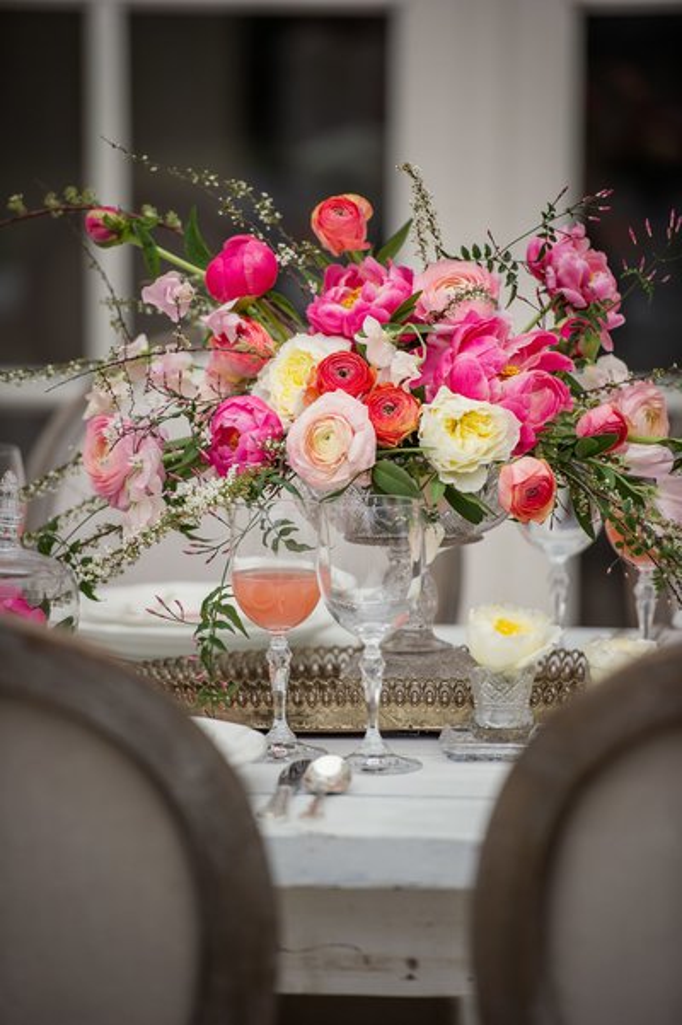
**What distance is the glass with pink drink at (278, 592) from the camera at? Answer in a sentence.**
The distance from the camera to the glass with pink drink at (278, 592) is 5.7 ft.

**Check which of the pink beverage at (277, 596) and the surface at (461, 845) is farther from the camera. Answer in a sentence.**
Of the pair the pink beverage at (277, 596) and the surface at (461, 845), the one farther out is the pink beverage at (277, 596).

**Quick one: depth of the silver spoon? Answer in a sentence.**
The z-distance from the camera to the silver spoon is 5.2 ft.

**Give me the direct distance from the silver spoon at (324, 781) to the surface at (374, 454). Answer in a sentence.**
Taking depth into account, the silver spoon at (324, 781) and the surface at (374, 454) are 0.9 ft apart.

